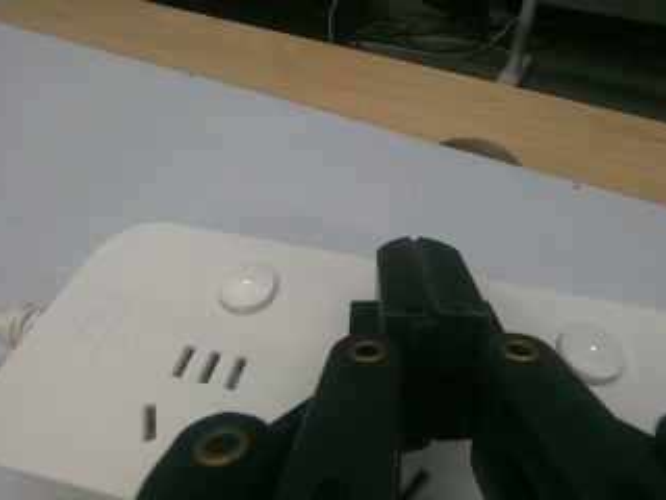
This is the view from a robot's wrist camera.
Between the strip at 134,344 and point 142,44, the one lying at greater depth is point 142,44.
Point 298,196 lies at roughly 0.18 meters from the camera.
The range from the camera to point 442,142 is 0.23 meters.
